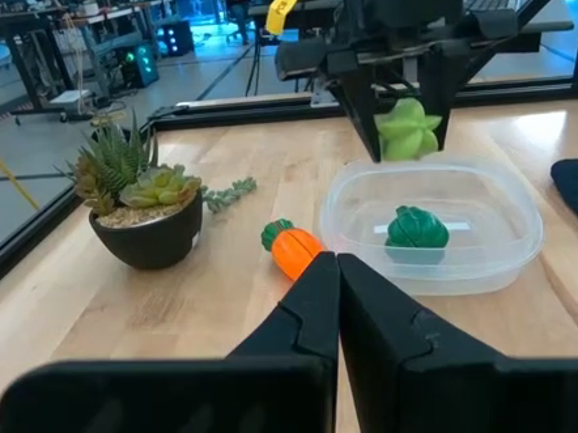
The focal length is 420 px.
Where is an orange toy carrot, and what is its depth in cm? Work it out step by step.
Position in the image: (290, 242)
Edge pixels: (274, 259), (303, 230)
Size in the image = √((303 - 274)² + (259 - 230)²) = 41 px
True size ≈ 3.4 cm
Distance = focal length × true size / size in the image = 420 × 3.4 / 41 = 34.8 cm
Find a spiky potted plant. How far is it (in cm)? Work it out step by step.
Position in the image: (145, 198)
Edge pixels: (127, 264), (166, 165)
Size in the image = √((166 - 127)² + (264 - 165)²) = 106 px
True size ≈ 9.7 cm
Distance = focal length × true size / size in the image = 420 × 9.7 / 106 = 38.4 cm
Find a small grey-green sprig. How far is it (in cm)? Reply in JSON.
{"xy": [217, 199], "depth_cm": 48.5}
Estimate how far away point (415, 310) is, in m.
0.074
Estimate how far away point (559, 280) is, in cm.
32.4
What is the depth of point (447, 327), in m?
0.068
